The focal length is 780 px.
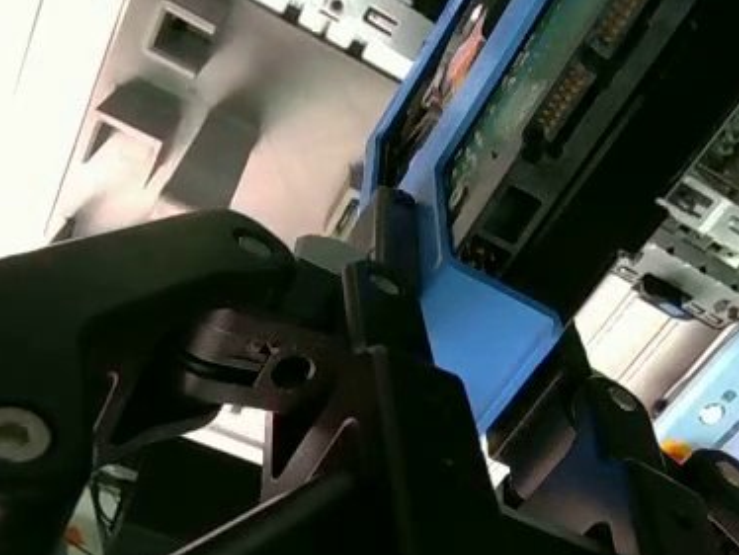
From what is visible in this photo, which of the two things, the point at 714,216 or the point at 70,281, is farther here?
the point at 714,216

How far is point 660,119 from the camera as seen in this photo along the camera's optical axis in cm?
12.3

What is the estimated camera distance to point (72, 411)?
0.072m

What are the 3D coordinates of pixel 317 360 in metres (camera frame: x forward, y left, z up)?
(0.112, 0.007, -0.012)

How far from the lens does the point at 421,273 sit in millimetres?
136

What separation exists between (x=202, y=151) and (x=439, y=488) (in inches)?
13.77

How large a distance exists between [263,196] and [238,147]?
0.169ft

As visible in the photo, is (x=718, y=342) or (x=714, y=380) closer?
(x=714, y=380)

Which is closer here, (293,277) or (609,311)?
(293,277)

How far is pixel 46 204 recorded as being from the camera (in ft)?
1.640

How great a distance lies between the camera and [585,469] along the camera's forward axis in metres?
0.113

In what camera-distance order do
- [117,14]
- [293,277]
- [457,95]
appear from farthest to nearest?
[117,14] → [457,95] → [293,277]

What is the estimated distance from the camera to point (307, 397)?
0.113 metres

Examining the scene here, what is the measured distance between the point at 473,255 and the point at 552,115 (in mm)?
27

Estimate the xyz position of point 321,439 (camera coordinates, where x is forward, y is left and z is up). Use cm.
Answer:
(10.2, 0.6, -2.1)

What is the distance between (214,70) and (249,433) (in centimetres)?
27.1

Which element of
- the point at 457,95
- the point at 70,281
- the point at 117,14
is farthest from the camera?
the point at 117,14

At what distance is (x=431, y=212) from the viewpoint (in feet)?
0.492

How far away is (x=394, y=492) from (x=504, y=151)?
7.8 cm

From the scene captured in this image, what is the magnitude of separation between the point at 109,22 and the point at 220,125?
0.081m

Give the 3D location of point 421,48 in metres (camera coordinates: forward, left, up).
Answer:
(0.271, -0.018, 0.078)

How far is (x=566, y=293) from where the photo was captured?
13.6 cm

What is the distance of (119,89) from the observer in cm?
45.0
